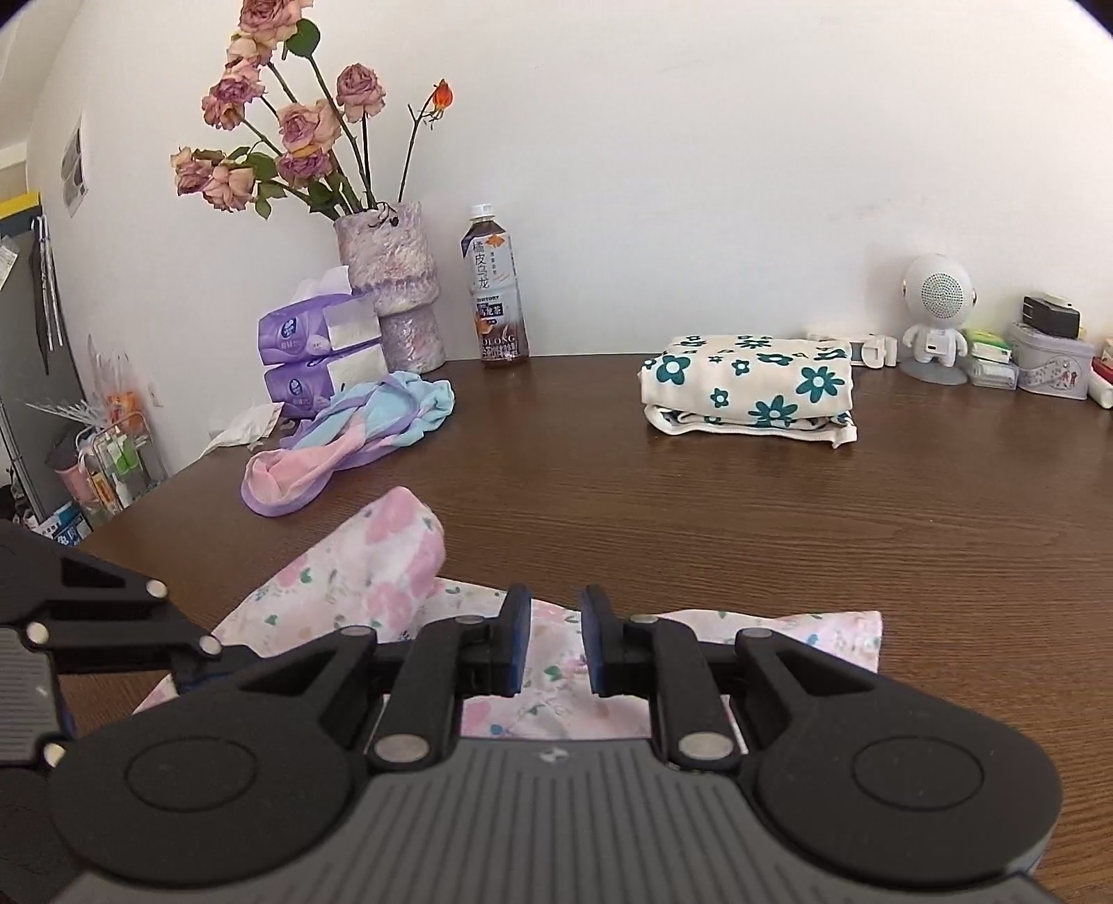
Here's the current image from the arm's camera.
farther item, the white robot speaker vs the tea bottle: The tea bottle
the tea bottle width (real): 2 inches
